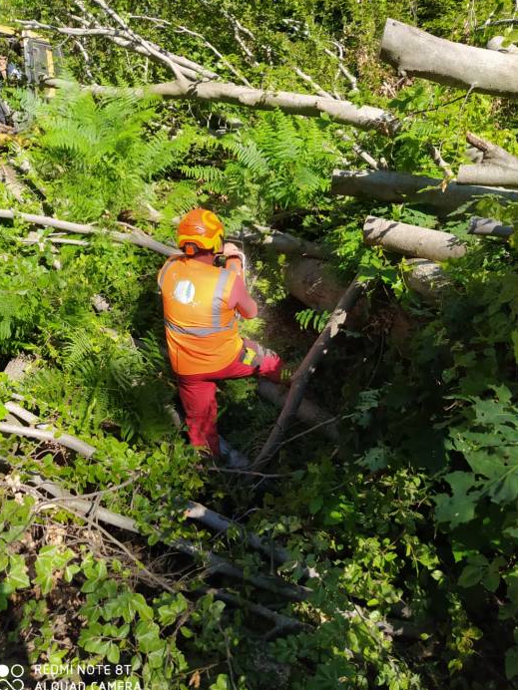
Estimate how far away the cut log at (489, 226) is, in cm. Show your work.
Edge pixels: (468, 225), (512, 230)
Physical span ≈ 26.3 cm
Apparent span = sqrt((512 - 468)^2 + (230 - 225)^2) = 44 px
Focal length ≈ 510 px
Depth = focal length * physical span / apparent span = 510 * 26.3 / 44 = 304.8 cm
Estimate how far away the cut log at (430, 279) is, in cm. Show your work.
Edge pixels: (406, 279), (448, 279)
Physical span ≈ 28.3 cm
Apparent span = 448 - 406 = 42 px
Depth = focal length * physical span / apparent span = 510 * 28.3 / 42 = 343.6 cm
